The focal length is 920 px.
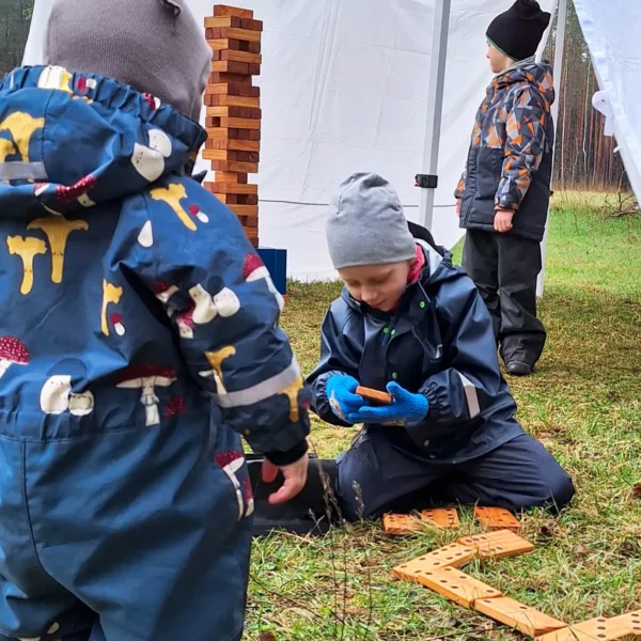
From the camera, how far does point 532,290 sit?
4234 millimetres

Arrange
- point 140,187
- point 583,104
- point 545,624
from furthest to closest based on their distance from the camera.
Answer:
point 583,104 > point 545,624 > point 140,187

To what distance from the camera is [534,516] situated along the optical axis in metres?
2.39

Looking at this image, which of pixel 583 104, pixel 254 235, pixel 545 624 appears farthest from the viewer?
pixel 583 104

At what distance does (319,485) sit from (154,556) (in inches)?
52.4

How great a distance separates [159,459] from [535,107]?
3253mm

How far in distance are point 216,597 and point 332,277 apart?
246 inches

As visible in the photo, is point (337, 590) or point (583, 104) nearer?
point (337, 590)

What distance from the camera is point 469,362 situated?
236 centimetres

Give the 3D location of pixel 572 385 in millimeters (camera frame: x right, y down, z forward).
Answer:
(1082, 278, 3977)

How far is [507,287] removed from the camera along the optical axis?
421 centimetres

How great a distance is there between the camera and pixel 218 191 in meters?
5.40

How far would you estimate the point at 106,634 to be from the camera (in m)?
1.20

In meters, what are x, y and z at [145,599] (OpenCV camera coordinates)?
(-0.22, 0.35, 1.17)

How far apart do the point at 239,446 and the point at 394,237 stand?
1008 millimetres

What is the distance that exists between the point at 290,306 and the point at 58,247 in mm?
4861

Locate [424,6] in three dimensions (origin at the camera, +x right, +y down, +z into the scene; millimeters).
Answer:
(794, -2390, 7047)

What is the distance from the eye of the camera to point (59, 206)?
114 cm

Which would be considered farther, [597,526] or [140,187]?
[597,526]

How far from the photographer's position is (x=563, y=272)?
8578mm

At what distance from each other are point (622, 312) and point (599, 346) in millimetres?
1293

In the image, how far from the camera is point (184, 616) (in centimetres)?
121
